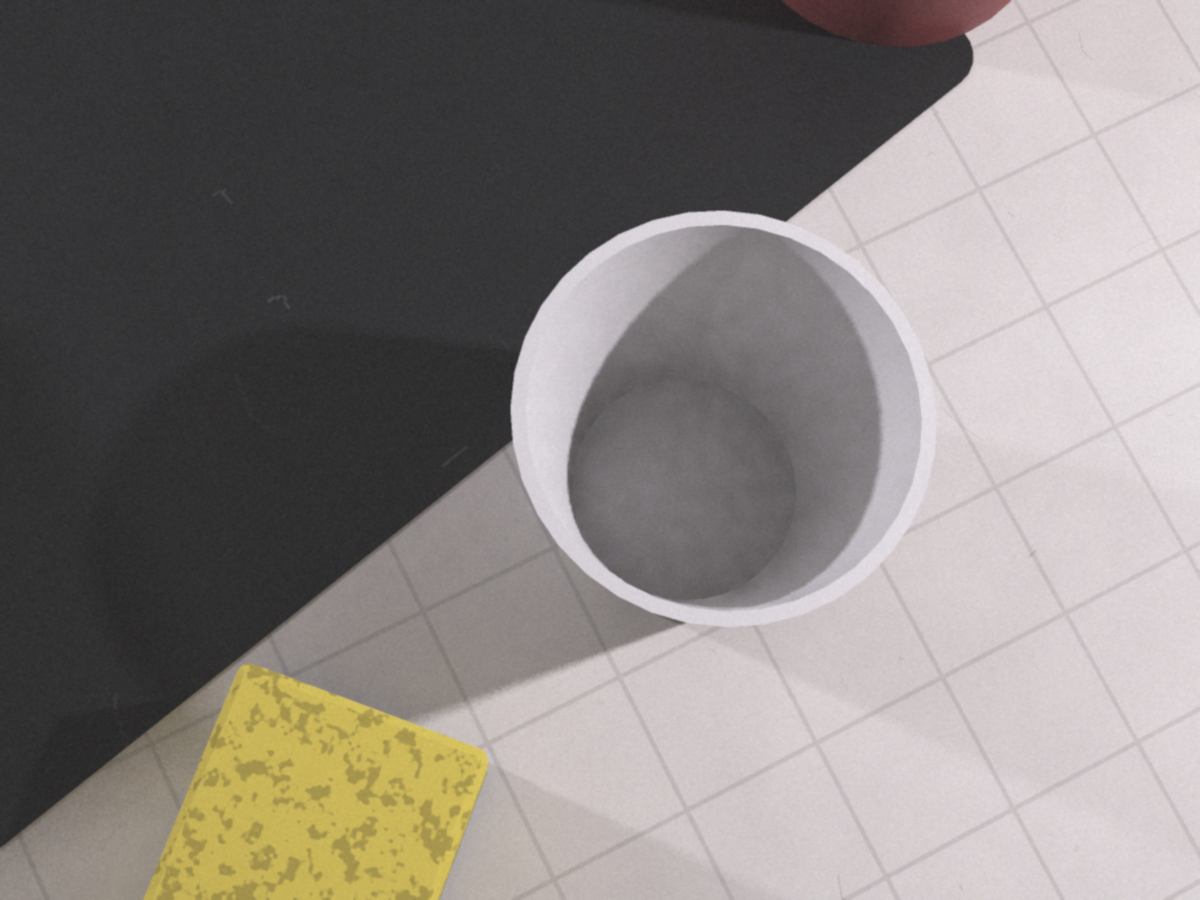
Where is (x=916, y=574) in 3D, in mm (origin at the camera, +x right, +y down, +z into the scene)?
(76, 30, 438)

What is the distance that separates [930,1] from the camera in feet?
1.458

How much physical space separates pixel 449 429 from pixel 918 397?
12.3cm

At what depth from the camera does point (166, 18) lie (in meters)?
0.457

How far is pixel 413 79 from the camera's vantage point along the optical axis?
0.458m

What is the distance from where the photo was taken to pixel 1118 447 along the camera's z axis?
449 millimetres

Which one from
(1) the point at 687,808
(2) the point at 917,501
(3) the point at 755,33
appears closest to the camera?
(2) the point at 917,501

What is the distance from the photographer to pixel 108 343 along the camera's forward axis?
0.438 m

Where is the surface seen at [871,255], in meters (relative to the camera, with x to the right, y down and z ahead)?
(0.068, -0.049, 0.456)

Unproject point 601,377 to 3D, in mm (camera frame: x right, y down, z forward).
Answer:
(0, -17, 419)

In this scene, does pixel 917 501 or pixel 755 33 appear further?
pixel 755 33

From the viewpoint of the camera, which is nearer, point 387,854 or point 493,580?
point 387,854

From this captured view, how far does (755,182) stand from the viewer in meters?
0.458

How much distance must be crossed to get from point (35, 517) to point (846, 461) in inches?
7.44

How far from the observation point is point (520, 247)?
0.450 m

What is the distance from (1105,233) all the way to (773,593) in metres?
0.146

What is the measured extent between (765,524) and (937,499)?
44 mm

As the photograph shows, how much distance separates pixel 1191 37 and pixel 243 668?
29.0 cm

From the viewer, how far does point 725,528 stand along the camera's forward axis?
434mm

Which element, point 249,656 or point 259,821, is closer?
point 259,821

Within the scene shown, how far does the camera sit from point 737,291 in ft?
1.305

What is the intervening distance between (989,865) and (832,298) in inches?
5.56

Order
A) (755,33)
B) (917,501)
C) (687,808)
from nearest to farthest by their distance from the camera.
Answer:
(917,501) < (687,808) < (755,33)
